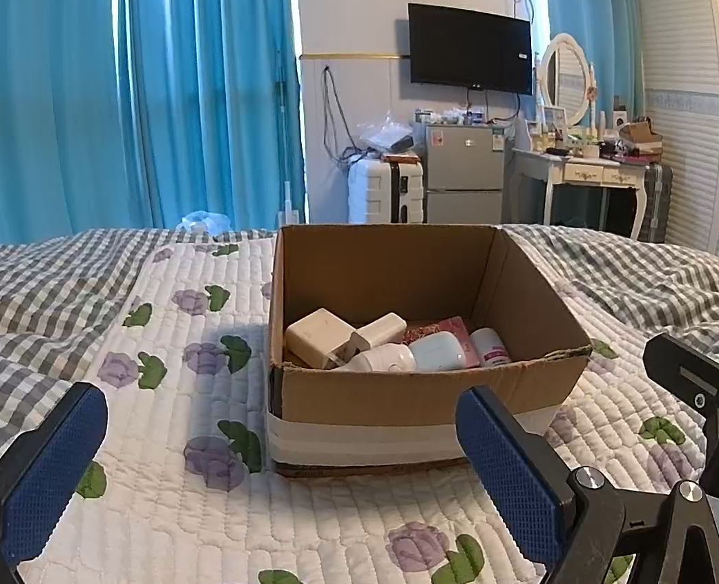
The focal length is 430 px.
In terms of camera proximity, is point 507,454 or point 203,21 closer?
point 507,454

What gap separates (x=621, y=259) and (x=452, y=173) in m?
1.366

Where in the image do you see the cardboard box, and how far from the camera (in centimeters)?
(407, 402), 23.4 centimeters

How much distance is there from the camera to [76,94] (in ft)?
4.116

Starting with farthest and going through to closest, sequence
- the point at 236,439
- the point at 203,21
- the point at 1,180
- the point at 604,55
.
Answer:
the point at 604,55 > the point at 203,21 > the point at 1,180 > the point at 236,439

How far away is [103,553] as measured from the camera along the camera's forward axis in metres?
0.162

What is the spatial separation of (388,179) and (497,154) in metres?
0.552

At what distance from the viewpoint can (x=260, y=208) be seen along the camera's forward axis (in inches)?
85.99

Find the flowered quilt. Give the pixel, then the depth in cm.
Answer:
[173,519], 20.6 cm

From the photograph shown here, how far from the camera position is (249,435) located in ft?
0.942

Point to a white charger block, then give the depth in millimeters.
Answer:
[318, 336], 360 millimeters

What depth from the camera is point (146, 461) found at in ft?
0.737

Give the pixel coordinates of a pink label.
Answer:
[492, 346]

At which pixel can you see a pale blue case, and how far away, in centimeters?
[438, 352], 34.0 centimeters

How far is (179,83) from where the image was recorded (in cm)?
184.2

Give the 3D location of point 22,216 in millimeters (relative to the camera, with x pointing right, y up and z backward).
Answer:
(-1020, 224, -985)

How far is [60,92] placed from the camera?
114.0 cm

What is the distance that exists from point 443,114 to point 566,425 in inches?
71.73

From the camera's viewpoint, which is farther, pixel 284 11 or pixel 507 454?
pixel 284 11

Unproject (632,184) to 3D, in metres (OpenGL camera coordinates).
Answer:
(1.482, 0.523, -1.870)

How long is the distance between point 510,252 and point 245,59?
200.1cm

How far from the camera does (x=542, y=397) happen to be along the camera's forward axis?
0.856 ft
